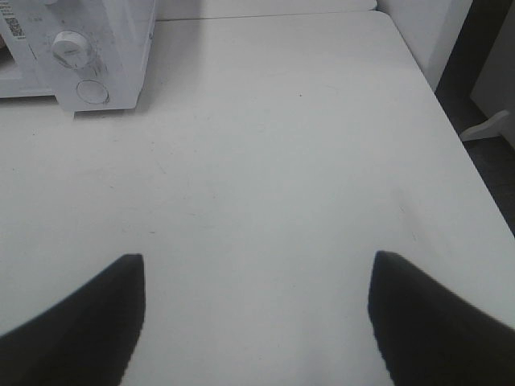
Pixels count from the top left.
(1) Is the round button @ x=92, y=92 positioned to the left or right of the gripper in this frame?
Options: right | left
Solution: left
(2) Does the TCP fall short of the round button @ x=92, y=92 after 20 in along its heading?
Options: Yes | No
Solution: No
